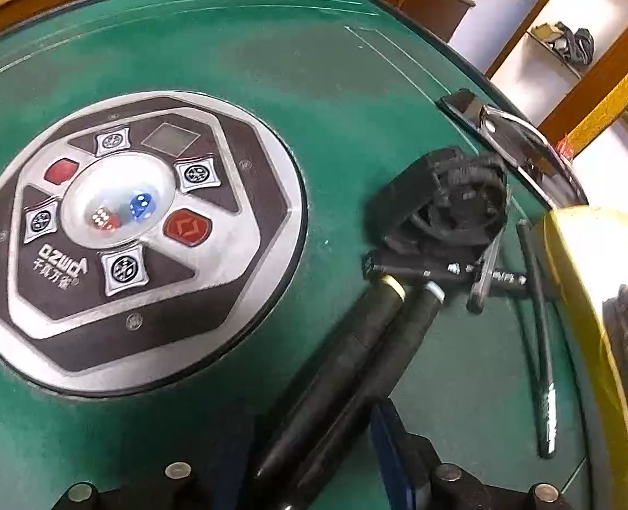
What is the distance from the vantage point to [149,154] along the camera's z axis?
169mm

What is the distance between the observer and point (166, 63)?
22.2 cm

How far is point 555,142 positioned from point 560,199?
41.32 inches

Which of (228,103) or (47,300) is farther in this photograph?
(228,103)

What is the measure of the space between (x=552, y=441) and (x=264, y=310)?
0.581 ft

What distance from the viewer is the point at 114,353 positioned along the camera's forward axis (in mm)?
116

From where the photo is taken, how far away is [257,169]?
18.0 centimetres

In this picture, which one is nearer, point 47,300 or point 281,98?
point 47,300

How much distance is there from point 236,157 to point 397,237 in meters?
0.096

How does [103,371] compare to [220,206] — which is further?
[220,206]

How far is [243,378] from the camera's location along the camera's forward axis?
125mm

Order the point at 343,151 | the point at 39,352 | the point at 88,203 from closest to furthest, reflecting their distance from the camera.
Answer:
the point at 39,352
the point at 88,203
the point at 343,151

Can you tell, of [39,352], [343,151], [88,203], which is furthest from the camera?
[343,151]

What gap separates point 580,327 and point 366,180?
169 millimetres

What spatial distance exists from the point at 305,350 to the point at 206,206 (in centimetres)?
8.4

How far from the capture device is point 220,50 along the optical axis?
24.5cm

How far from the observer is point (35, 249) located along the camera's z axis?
0.414ft

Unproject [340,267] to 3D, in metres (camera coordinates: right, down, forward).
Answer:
(0.013, 0.006, 0.162)

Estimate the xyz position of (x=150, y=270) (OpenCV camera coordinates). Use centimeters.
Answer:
(-7.1, 0.5, 13.7)

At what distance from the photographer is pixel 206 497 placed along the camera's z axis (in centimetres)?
6.0

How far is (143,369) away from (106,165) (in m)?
0.116

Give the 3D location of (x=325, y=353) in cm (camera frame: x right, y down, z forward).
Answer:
(0.5, 4.1, 13.9)

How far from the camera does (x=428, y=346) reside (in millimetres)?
154
